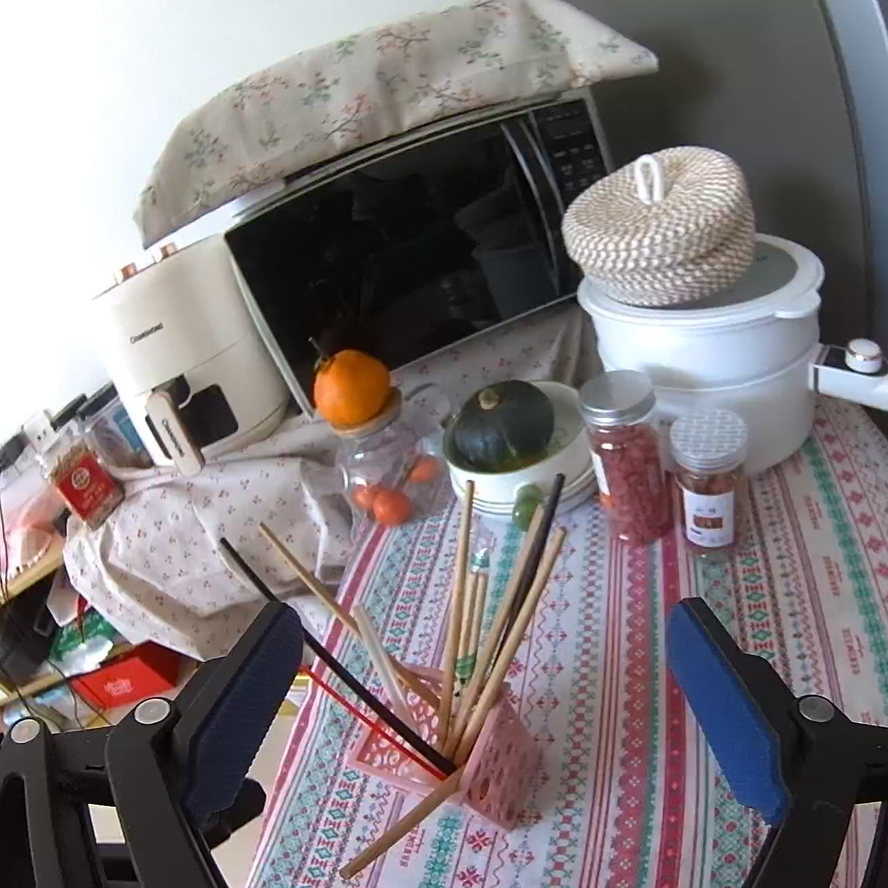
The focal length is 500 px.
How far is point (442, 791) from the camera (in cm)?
21.8
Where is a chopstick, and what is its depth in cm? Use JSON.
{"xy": [410, 680], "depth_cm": 28.4}
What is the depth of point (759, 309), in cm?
33.2
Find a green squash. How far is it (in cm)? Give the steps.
Location: (501, 429)
Endpoints: (451, 426), (553, 426)
Size in the image = 553 - 451 = 102 px
Actual size: about 10.2 cm
Distance from the camera = focal length * actual size / size in the image = 500 * 10.2 / 102 = 50.0 cm
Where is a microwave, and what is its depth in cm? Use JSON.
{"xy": [417, 242], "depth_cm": 53.3}
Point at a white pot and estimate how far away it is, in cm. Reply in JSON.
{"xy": [748, 352], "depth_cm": 35.2}
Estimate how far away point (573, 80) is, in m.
0.447
